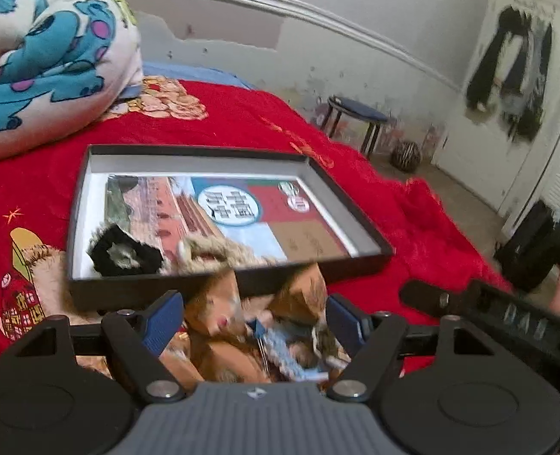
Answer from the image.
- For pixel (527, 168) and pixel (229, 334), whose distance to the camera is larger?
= pixel (527, 168)
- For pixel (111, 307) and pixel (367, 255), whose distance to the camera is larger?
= pixel (367, 255)
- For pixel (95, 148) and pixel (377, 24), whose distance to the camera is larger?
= pixel (377, 24)
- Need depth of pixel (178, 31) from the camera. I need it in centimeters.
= 104.9
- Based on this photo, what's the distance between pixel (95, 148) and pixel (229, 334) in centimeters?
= 29.0
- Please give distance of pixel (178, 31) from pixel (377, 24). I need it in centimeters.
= 116.8
